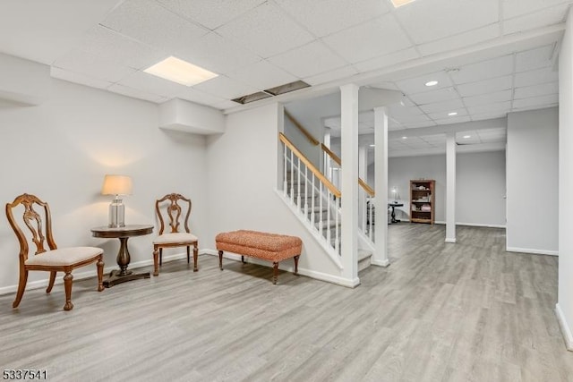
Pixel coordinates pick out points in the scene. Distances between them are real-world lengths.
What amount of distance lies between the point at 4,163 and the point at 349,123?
4.01m

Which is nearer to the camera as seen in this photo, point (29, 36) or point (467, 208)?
point (29, 36)

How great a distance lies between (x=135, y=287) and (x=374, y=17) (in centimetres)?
379

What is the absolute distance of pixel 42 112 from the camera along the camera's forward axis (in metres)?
3.51

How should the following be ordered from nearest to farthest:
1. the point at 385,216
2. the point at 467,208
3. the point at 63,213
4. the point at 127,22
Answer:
the point at 127,22 < the point at 63,213 < the point at 385,216 < the point at 467,208

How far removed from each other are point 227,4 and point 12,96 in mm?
2713

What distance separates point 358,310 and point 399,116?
444 cm

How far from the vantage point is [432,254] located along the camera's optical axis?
18.1ft

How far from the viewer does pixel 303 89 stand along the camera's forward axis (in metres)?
3.98

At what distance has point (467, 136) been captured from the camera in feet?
25.6

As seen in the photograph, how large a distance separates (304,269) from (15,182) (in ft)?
11.9

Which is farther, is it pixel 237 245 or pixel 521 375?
pixel 237 245

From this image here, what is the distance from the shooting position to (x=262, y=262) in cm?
458

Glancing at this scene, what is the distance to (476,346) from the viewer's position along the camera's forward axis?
2193mm

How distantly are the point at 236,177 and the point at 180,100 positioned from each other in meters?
1.48

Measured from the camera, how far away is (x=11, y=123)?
10.8ft

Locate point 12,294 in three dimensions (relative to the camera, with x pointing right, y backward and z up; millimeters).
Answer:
(-3053, -3227, -1159)

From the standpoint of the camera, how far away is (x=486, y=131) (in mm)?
7000

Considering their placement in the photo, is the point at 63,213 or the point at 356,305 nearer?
the point at 356,305

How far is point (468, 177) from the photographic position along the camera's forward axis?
10.4m

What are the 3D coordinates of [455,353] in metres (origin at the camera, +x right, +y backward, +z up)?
(1.22, -2.09, -1.18)

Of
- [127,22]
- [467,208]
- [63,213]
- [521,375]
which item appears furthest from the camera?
[467,208]

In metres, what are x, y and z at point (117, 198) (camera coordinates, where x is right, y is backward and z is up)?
(-2.40, -4.11, -0.10)
